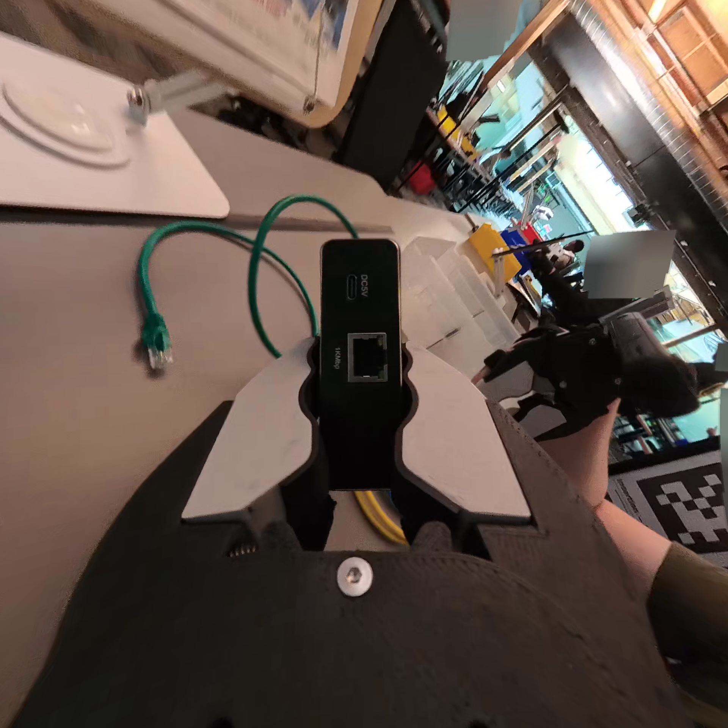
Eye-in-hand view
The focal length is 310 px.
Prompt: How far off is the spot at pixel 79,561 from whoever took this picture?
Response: 141 millimetres

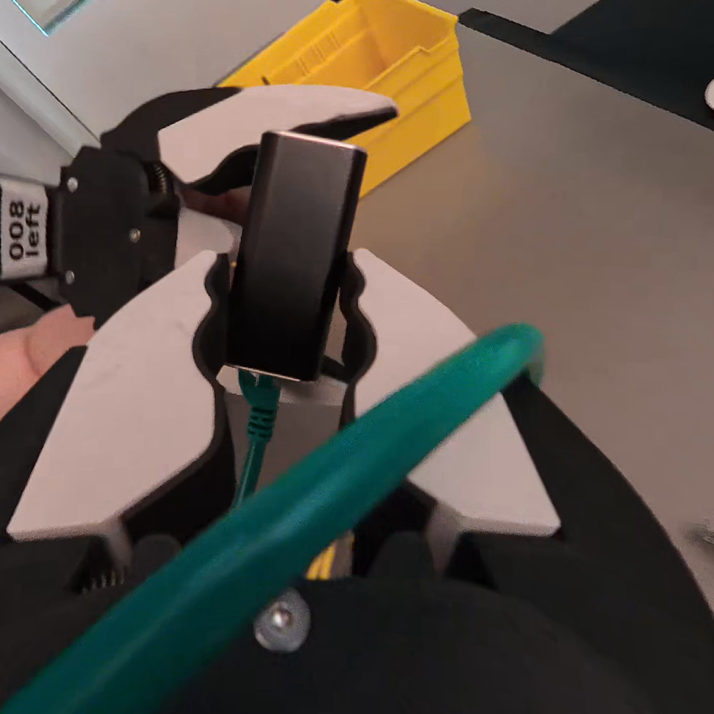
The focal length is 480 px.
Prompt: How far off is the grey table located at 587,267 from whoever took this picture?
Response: 340 millimetres

